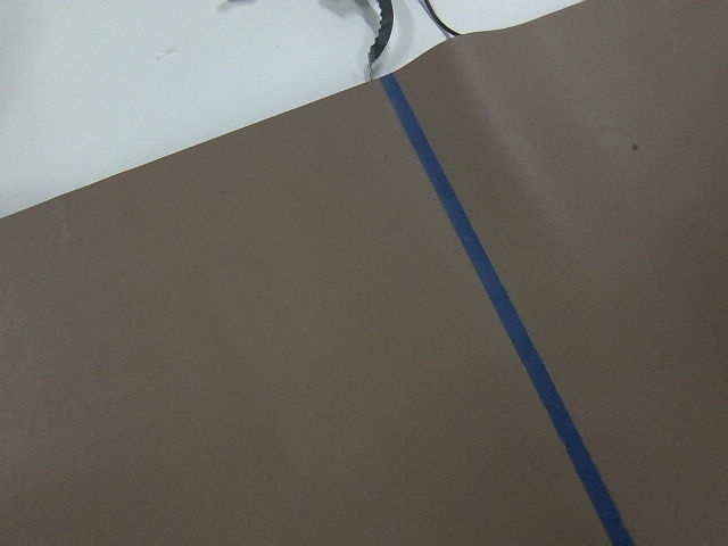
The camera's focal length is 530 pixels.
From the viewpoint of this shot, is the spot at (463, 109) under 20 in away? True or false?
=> True
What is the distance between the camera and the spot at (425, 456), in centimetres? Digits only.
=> 28.5
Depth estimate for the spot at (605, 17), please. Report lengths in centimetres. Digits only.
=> 36.7
